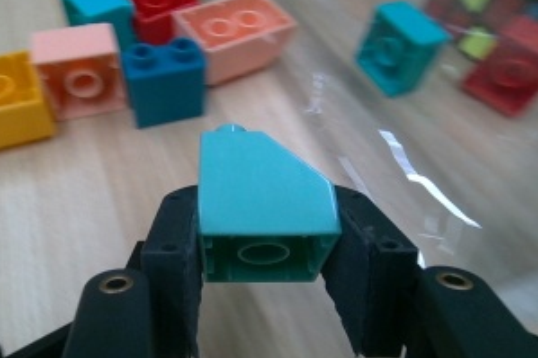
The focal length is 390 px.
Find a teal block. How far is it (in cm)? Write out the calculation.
Location: (269, 209)
Edges: (198, 203), (335, 203)
Apparent size = 335 - 198 = 137 px
Actual size ≈ 2.6 cm
Depth = focal length * actual size / apparent size = 390 * 2.6 / 137 = 7.4 cm
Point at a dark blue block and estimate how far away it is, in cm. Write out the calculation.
Location: (164, 67)
Edges: (129, 88), (205, 73)
Apparent size = sqrt((205 - 129)^2 + (88 - 73)^2) = 77 px
Actual size ≈ 3.0 cm
Depth = focal length * actual size / apparent size = 390 * 3.0 / 77 = 15.2 cm
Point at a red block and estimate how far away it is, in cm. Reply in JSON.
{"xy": [506, 81], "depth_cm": 18.4}
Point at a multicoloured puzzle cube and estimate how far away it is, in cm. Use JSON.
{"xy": [477, 0], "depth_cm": 20.0}
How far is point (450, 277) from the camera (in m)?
0.067
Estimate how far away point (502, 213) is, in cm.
16.0
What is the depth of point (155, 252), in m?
0.068
